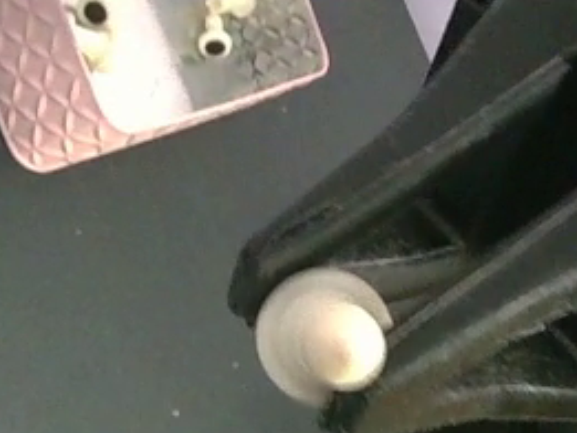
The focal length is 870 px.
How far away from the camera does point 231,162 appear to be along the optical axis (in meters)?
0.436

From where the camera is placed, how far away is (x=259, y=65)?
1.521ft

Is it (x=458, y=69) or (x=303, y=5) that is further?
(x=303, y=5)

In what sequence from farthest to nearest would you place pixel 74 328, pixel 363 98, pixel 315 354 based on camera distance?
1. pixel 363 98
2. pixel 74 328
3. pixel 315 354

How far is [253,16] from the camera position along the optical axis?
0.456m

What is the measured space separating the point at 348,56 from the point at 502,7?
0.428m

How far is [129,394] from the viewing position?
0.345 m

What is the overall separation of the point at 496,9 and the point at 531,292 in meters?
0.055

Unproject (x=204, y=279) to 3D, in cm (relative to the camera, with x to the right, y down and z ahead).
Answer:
(-3.8, 2.8, 39.9)

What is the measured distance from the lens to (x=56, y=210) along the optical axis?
33.7cm

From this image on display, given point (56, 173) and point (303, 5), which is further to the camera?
point (303, 5)

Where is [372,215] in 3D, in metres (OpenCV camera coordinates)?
(0.013, 0.000, 0.129)

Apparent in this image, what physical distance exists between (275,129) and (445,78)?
34.0 cm

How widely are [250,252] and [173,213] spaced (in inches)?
10.68

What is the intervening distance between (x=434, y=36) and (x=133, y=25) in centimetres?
37.8

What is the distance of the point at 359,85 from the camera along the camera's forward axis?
1.876 feet

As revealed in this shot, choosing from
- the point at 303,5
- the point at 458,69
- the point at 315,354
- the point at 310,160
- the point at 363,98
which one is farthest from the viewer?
the point at 363,98

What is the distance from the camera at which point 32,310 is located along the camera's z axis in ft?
1.042

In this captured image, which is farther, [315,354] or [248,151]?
[248,151]

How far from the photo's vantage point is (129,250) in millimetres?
364

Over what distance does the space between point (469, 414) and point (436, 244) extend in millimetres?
36

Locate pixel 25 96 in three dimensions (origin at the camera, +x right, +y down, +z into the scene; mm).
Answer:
(-93, -43, 313)

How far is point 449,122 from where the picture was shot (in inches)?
5.28
